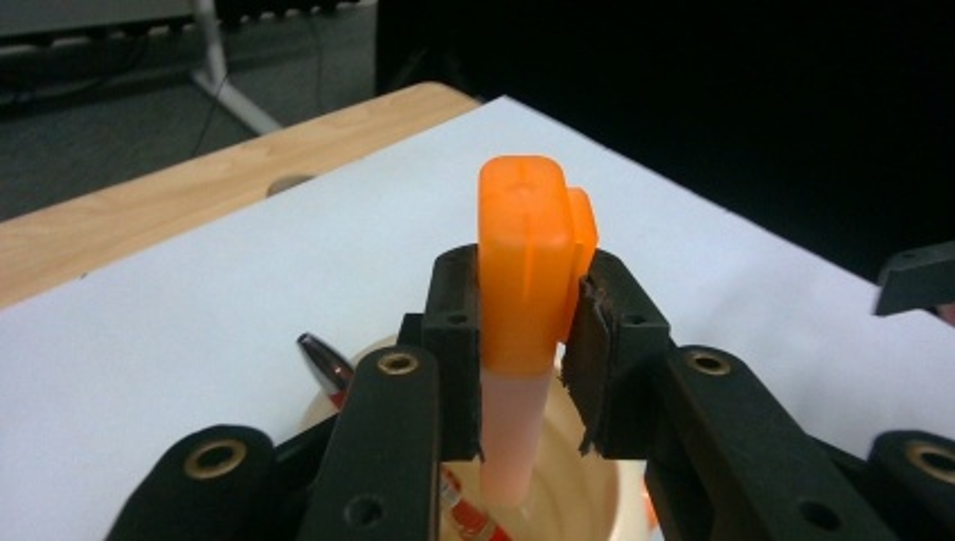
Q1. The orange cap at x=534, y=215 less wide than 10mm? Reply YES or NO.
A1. NO

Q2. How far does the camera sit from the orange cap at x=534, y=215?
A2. 91mm

